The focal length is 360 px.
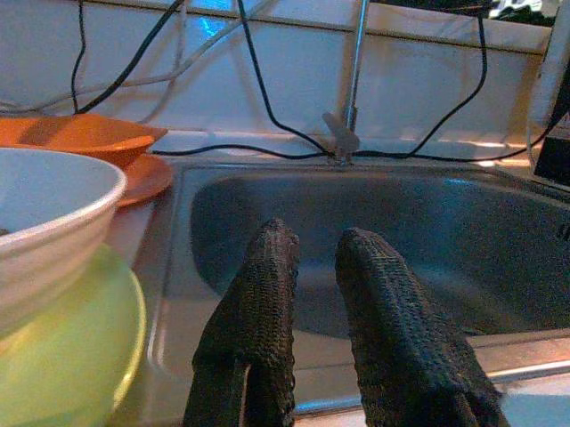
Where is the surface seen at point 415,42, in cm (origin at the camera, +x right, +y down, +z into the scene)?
(20.3, -27.2, 54.9)

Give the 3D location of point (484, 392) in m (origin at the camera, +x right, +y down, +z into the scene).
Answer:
(0.031, 0.027, 0.056)

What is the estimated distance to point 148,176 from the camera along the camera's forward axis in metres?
0.377

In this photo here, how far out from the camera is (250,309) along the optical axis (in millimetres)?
67

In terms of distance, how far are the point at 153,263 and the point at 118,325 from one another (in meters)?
0.080

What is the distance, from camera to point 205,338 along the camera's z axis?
0.067 m

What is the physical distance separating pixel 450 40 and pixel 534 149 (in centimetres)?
22.2

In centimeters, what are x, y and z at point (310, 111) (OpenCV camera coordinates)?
(4.0, -16.4, 55.4)

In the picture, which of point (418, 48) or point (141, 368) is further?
point (418, 48)

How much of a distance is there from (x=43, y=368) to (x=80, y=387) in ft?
0.080

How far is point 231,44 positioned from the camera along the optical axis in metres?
0.497

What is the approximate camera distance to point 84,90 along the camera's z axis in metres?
0.462

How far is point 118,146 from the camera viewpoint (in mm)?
296

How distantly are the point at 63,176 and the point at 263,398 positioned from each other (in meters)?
0.180

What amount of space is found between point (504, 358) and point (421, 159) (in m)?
0.503

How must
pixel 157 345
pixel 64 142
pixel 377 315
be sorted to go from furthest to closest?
pixel 64 142
pixel 157 345
pixel 377 315

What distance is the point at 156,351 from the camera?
0.151 m

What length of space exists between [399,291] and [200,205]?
33.4 centimetres

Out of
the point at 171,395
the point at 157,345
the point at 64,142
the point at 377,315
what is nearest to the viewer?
the point at 377,315

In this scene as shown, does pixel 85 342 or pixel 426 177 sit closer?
pixel 85 342

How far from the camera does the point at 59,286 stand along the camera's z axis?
0.123 meters

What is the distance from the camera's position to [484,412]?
0.055 metres

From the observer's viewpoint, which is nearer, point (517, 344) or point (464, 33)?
point (517, 344)
